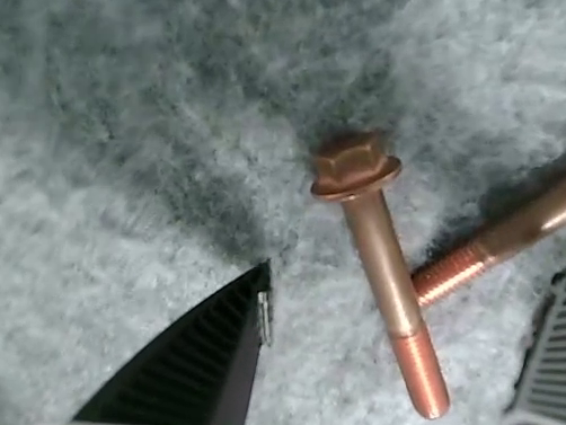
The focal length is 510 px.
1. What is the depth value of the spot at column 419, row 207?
approximately 12.3 cm
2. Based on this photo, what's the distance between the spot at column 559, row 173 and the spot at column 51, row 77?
approximately 11.9 cm
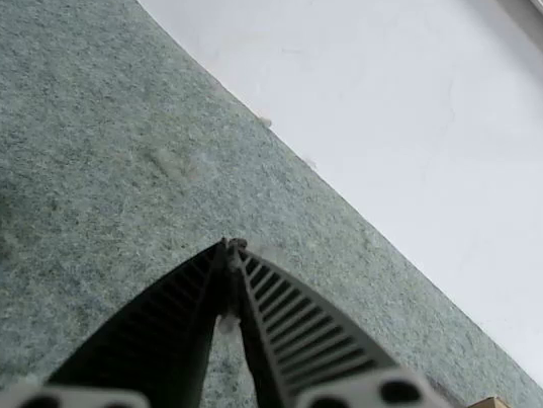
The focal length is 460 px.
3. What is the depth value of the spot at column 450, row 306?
approximately 50.9 cm
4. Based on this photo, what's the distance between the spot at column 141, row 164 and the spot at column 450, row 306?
approximately 37.8 cm
